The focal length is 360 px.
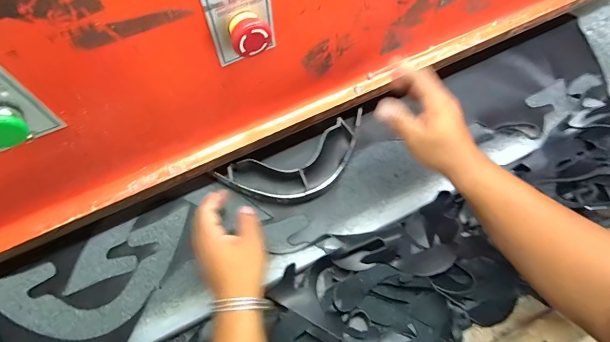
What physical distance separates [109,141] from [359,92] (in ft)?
1.056

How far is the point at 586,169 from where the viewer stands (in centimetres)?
50.1

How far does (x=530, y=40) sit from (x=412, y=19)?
0.320 meters

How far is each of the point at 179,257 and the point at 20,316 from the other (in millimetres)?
197

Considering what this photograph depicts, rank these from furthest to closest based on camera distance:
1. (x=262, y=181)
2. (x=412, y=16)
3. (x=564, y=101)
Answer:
(x=564, y=101), (x=262, y=181), (x=412, y=16)

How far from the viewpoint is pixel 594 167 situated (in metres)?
0.503

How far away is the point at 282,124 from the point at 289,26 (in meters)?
0.143

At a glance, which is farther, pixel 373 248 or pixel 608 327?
pixel 373 248

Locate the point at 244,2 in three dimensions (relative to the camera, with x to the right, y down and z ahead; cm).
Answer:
(-5.3, -14.7, 31.1)

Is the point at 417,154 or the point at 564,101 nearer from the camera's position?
the point at 417,154

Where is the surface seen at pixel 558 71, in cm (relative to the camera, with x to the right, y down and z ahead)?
(42.6, -16.7, 60.0)

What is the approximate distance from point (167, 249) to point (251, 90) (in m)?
0.239

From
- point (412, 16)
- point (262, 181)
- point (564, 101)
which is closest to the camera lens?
point (412, 16)

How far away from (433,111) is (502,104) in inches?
9.89

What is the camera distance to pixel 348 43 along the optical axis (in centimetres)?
42.8

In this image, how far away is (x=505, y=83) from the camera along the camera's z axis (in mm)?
589

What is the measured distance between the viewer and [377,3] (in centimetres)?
39.7

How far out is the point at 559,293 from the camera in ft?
1.175

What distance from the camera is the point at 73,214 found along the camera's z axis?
0.423 metres

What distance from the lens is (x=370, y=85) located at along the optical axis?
0.503 m

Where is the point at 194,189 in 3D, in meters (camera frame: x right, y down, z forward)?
(-0.158, 0.026, 0.509)

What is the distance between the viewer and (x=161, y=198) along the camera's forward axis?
0.473 metres

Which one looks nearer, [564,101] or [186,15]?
[186,15]
